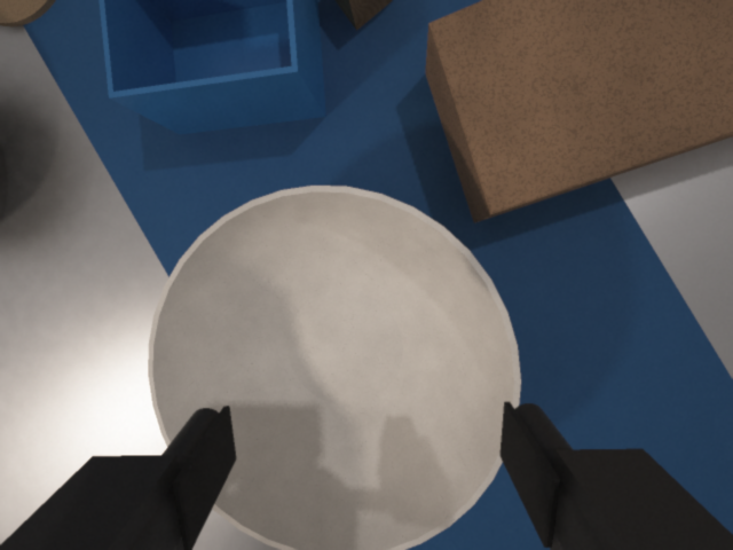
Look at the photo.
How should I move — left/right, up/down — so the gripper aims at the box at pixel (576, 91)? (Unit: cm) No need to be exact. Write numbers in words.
Right: ten centimetres, then up: twelve centimetres
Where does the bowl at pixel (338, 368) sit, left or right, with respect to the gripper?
Left
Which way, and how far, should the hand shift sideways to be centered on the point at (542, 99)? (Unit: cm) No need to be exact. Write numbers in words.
Right: eight centimetres
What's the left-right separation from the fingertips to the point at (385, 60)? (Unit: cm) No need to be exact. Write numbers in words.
Right: one centimetre
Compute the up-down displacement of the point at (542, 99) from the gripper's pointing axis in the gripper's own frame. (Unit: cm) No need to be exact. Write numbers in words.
Up: eleven centimetres
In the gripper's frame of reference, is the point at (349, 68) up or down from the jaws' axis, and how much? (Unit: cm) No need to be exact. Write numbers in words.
Up: fifteen centimetres
